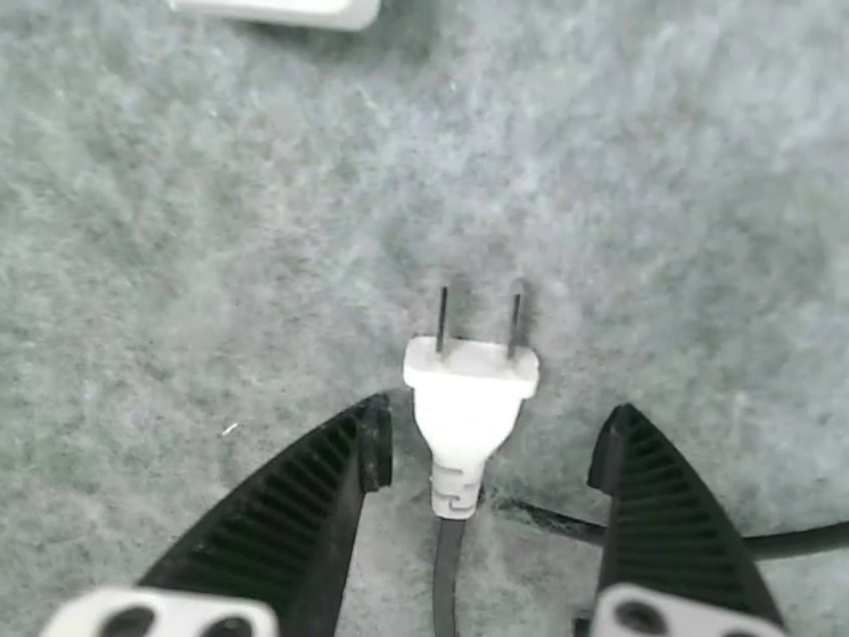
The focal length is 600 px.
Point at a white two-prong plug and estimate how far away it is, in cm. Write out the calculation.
Pixel: (470, 385)
Edges: (414, 412), (536, 385)
Size in the image = sqrt((536 - 414)^2 + (412 - 385)^2) = 125 px
Real size ≈ 2.4 cm
Depth = focal length * real size / size in the image = 600 * 2.4 / 125 = 11.5 cm
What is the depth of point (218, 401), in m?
0.127
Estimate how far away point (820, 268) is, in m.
0.107
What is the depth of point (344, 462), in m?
0.104
